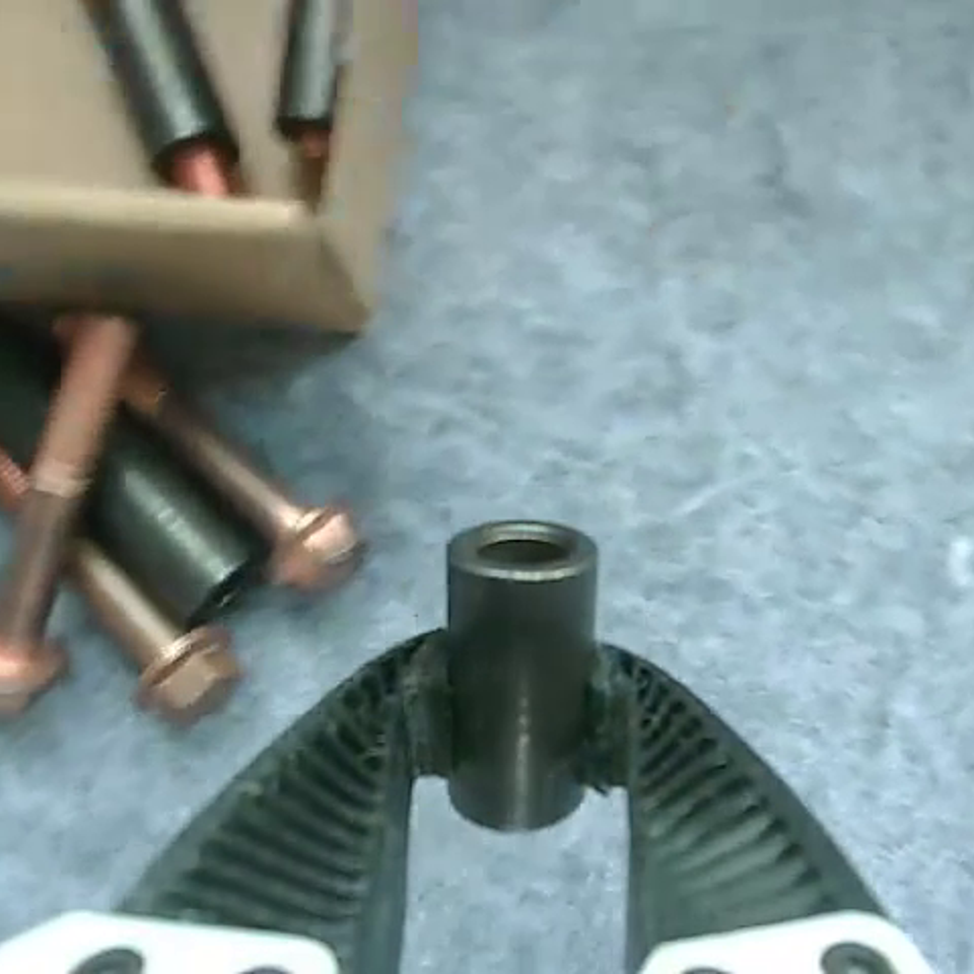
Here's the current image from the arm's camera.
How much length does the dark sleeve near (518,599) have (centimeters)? roughly 3.8 centimeters
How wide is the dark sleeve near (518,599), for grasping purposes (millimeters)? roughly 17 millimeters
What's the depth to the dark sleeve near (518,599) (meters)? roughly 0.104 meters
